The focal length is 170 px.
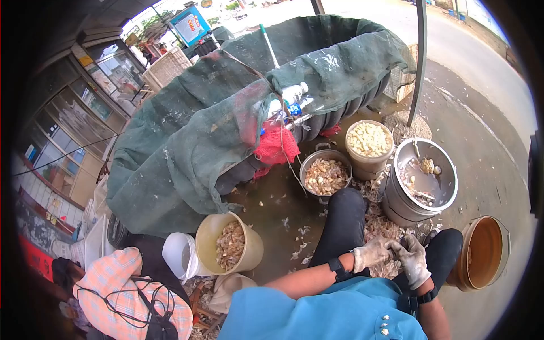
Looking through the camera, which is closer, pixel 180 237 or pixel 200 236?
pixel 200 236

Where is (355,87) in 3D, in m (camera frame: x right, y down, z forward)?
(0.323, -0.359, 0.612)

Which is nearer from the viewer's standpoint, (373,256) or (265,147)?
(373,256)

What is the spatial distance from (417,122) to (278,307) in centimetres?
141.5

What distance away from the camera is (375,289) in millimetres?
297

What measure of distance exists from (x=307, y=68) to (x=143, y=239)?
1116 millimetres

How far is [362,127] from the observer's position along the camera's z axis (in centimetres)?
84.3

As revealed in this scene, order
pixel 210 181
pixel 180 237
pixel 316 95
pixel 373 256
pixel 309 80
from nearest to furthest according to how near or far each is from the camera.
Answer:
pixel 373 256
pixel 210 181
pixel 309 80
pixel 316 95
pixel 180 237

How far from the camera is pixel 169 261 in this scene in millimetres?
768

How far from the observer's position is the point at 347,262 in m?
0.334

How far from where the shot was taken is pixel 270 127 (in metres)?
0.586

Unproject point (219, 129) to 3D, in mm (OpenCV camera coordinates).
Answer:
(-188, -143, 528)

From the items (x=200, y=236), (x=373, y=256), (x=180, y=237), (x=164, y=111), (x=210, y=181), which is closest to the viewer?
(x=373, y=256)

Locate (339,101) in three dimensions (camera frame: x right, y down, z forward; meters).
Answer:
(0.234, -0.272, 0.593)

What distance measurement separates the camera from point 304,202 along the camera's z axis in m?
1.016

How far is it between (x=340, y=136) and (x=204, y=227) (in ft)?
3.444

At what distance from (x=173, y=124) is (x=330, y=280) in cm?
164.6

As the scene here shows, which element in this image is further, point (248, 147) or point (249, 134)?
point (248, 147)

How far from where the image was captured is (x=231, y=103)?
1.642 feet

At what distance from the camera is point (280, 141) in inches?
22.32

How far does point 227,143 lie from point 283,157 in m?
0.202

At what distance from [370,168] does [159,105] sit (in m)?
1.672

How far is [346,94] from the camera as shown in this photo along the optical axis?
602 mm
